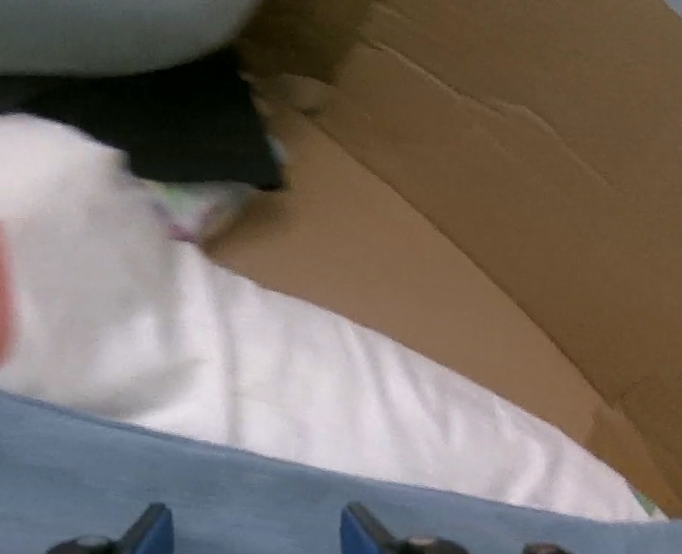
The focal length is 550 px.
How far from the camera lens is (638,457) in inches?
13.12

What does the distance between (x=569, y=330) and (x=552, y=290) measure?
0.030 m

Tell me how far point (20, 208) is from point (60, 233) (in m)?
0.018

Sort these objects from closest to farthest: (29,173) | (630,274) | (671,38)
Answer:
(29,173) → (671,38) → (630,274)

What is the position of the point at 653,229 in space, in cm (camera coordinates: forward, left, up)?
(27.3, -17.6, 3.3)

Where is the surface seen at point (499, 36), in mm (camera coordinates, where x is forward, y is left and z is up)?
(280, -91, 137)

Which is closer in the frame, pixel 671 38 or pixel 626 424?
pixel 671 38

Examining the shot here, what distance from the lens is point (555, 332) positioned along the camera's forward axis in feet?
1.122

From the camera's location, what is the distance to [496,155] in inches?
12.36

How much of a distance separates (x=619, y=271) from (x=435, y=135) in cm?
13.6

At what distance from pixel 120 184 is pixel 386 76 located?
7.87 inches

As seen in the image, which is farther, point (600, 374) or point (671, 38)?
point (600, 374)

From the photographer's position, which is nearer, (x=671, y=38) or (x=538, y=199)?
(x=671, y=38)

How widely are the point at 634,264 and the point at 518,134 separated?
9.9 cm

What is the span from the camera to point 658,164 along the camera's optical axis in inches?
10.04

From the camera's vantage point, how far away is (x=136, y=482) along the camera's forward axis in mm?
141

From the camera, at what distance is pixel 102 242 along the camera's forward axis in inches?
7.04

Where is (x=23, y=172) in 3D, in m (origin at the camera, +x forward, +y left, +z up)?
(0.174, 0.112, 0.042)

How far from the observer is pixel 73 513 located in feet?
0.424

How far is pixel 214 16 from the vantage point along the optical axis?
248 mm

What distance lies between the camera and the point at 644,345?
30.9 cm

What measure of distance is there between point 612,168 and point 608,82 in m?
0.048

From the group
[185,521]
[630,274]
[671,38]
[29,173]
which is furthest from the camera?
[630,274]
